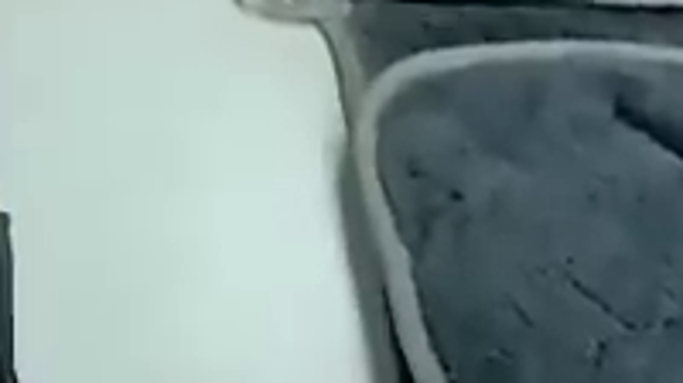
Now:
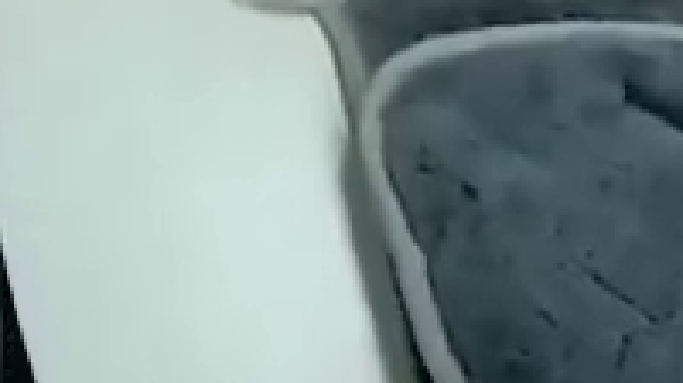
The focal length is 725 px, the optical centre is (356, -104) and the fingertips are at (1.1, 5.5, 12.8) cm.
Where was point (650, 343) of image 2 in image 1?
[627, 350]
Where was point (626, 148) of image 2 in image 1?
[613, 162]
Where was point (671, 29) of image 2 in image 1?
[665, 51]
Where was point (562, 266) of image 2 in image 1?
[543, 271]
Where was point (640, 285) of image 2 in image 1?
[619, 294]
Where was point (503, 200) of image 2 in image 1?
[489, 205]
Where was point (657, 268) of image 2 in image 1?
[638, 278]
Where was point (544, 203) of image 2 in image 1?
[529, 211]
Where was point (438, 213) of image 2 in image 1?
[425, 215]
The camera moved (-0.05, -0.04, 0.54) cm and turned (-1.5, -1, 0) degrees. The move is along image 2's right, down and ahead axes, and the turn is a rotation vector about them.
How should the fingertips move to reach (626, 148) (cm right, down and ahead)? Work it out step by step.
Same point in image 1: (613, 162)
Lens distortion: too large to triangulate
Depth by eye ≈ 20.3 cm
Right of the camera ≈ 8.3 cm
Down from the camera ≈ 7.8 cm
From the fingertips = (right, down, depth) - fingertips = (8.3, 7.8, 20.3) - (1.1, 5.5, 12.8) = (7.2, 2.3, 7.5) cm
Between the fingers? no
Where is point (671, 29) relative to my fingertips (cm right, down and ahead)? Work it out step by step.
Same point in image 1: (665, 51)
Lens distortion: too large to triangulate
Depth by eye ≈ 24.8 cm
Right of the camera ≈ 11.6 cm
Down from the camera ≈ 4.9 cm
From the fingertips = (right, down, depth) - fingertips = (11.6, 4.9, 24.8) - (1.1, 5.5, 12.8) = (10.5, -0.6, 12.0) cm
Between the fingers? no
